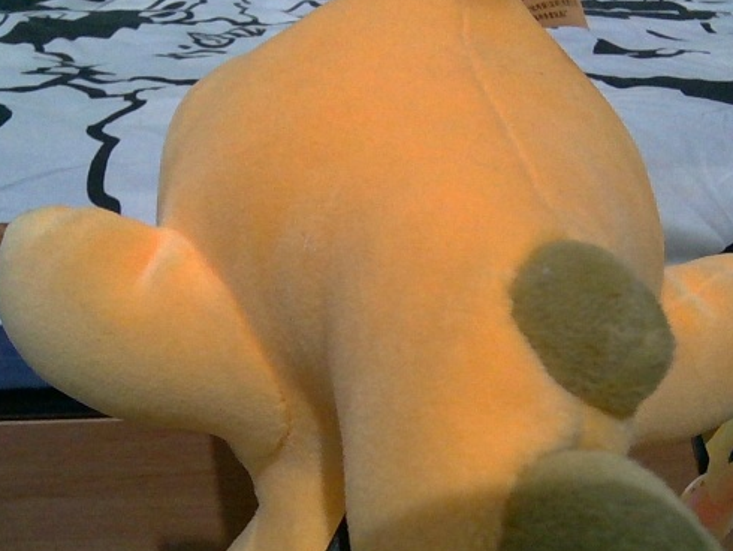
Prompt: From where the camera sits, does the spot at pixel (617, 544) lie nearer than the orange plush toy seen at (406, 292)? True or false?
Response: True

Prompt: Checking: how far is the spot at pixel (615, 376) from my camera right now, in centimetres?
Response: I'd estimate 5.9 centimetres.

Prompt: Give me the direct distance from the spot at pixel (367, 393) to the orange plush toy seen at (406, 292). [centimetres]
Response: roughly 1.3 centimetres

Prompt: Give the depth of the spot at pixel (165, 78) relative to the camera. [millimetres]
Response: Looks like 431 millimetres.

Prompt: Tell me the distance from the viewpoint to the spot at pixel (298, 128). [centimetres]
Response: I'd estimate 10.0 centimetres.

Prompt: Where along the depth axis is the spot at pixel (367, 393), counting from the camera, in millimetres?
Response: It's about 73 millimetres away.

